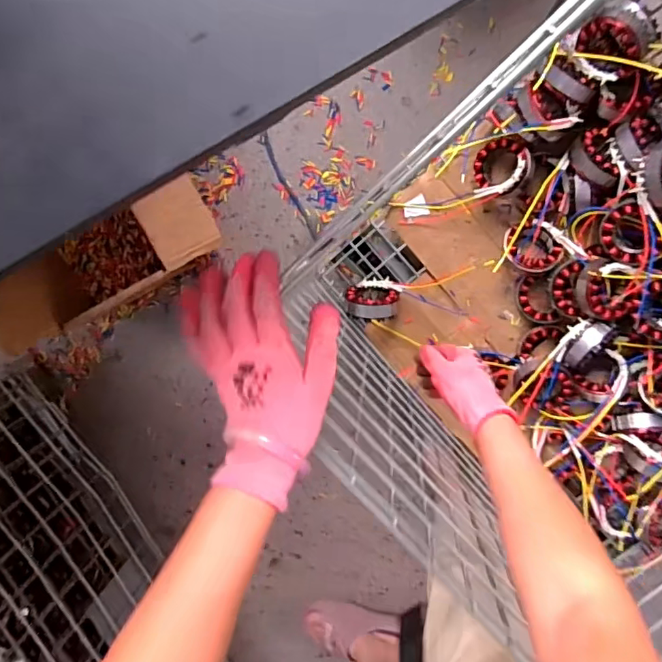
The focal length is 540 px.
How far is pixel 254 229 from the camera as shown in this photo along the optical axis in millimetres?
1030

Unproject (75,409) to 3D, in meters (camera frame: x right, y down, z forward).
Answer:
(-0.497, 0.151, 1.124)

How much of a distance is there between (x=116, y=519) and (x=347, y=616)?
0.527m

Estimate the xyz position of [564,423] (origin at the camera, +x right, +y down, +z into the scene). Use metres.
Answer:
(0.382, 0.150, 0.869)

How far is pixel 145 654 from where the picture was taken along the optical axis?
1.127 feet

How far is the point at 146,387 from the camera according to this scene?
1166 mm

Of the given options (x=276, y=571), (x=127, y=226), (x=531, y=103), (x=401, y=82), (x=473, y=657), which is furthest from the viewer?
(x=276, y=571)

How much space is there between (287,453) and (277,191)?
700 mm

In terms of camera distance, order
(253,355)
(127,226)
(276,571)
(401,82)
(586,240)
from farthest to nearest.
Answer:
(276,571)
(127,226)
(401,82)
(586,240)
(253,355)

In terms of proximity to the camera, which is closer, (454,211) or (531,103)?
(531,103)

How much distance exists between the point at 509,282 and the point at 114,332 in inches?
29.99

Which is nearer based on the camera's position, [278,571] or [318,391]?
[318,391]

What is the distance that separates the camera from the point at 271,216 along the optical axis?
1020 mm

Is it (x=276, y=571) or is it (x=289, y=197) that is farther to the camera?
(x=276, y=571)

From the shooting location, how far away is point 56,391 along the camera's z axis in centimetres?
115.4

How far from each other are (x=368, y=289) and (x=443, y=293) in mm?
122

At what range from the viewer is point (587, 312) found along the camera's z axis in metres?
0.761

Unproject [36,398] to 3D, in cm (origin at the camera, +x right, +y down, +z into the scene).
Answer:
(-51.1, 11.4, 100.4)

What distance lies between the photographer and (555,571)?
0.373m

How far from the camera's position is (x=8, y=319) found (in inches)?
50.88

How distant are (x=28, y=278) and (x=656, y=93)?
127.8cm

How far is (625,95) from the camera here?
70.7 centimetres

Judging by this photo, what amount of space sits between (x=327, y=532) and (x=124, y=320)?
59.9 cm
